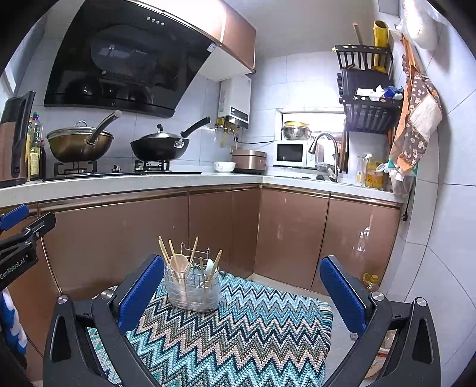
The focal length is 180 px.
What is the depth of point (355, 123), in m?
1.086
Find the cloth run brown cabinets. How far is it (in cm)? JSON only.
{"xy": [149, 226], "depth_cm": 57.1}
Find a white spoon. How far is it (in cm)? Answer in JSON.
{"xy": [209, 265], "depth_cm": 44.4}
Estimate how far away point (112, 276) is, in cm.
45.2
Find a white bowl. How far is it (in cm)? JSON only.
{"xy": [225, 166], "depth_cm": 144.0}
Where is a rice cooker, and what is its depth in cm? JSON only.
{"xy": [250, 160], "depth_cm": 154.0}
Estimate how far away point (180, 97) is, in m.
1.009
